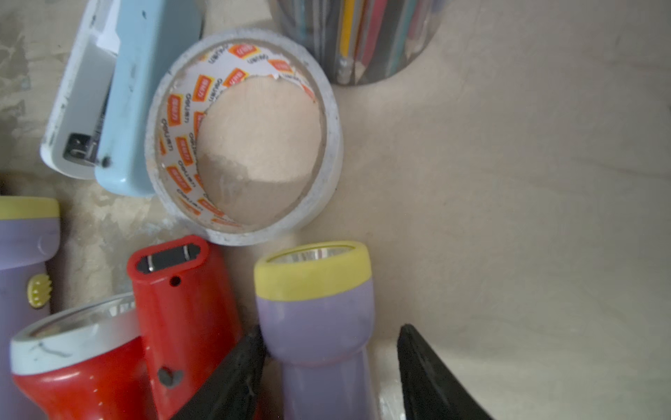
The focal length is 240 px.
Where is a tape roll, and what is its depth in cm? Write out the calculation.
Position in the image: (241, 53)
Edges: (221, 33), (262, 241)
Size in pixels = sqrt((262 - 221)^2 + (241 - 33)^2) = 212 px
Physical size ≈ 9.1 cm
Depth = focal length * physical size / size in pixels = 240 * 9.1 / 212 = 10.3 cm
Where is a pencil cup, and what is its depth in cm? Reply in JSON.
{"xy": [364, 38], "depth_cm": 9.2}
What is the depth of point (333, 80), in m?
0.118
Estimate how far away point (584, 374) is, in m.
0.102
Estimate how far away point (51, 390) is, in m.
0.088
